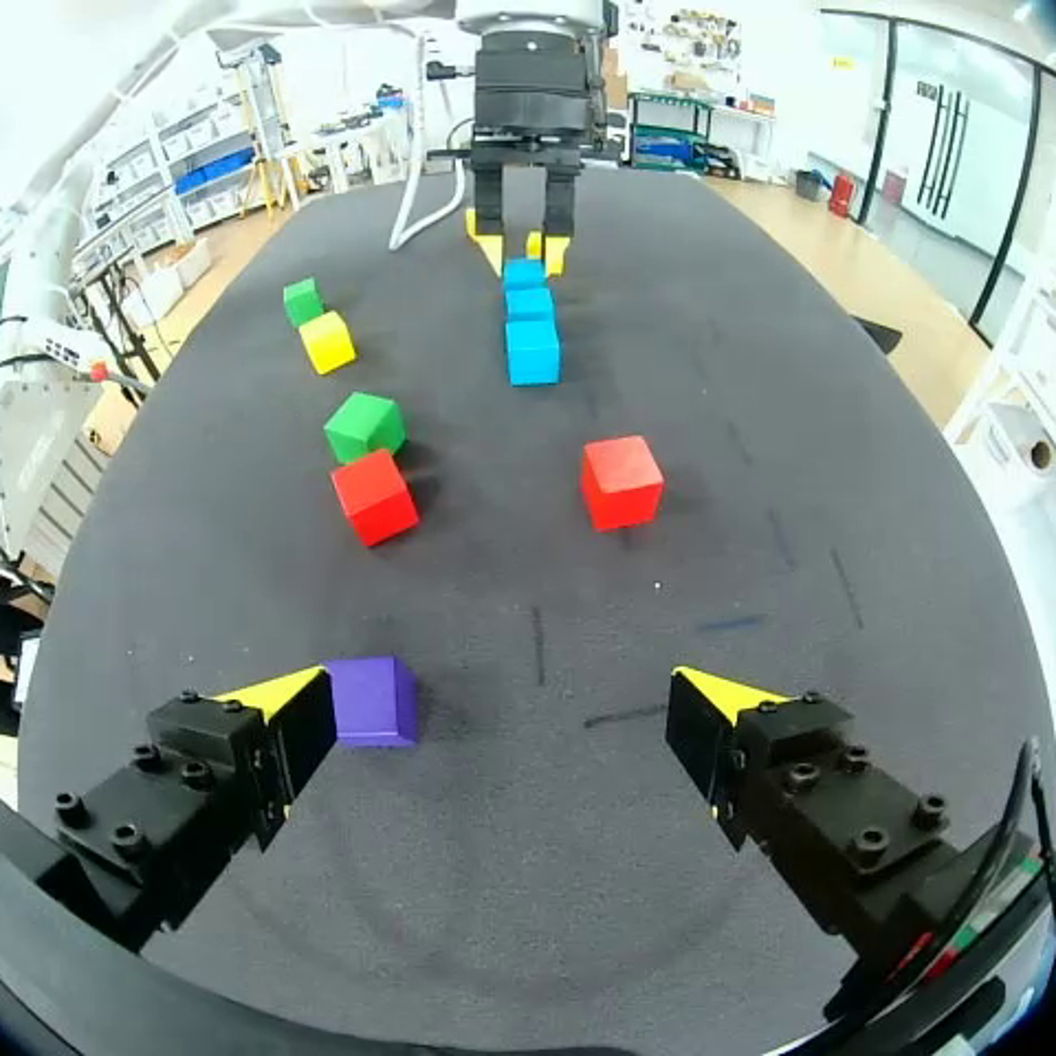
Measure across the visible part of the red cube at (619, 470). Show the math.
Real size: about 4.0 cm
Endpoints: (613, 440), (631, 524)
Size in pixels = sqrt((631 - 613)^2 + (524 - 440)^2) = 86 px
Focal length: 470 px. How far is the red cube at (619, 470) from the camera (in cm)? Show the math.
Distance from the camera = focal length * real size / size in pixels = 470 * 4.0 / 86 = 21.9 cm
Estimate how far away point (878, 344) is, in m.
0.70
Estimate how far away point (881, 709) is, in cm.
15.6
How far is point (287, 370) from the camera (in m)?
0.31
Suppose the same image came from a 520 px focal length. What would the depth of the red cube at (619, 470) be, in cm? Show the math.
Distance from the camera = focal length * real size / size in pixels = 520 * 4.0 / 86 = 24.2 cm
